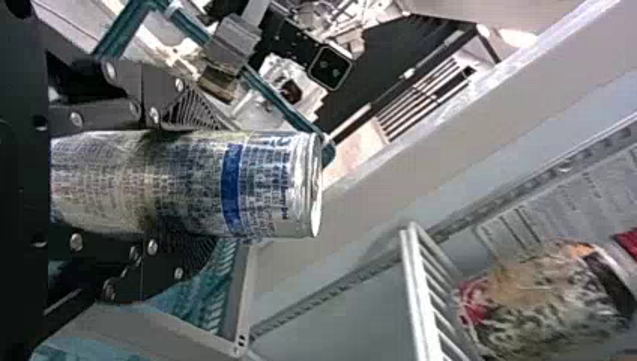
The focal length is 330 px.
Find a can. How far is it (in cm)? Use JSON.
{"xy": [211, 184], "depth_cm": 14.1}
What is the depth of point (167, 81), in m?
0.144
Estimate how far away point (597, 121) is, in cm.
24.6
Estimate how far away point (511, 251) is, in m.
0.312
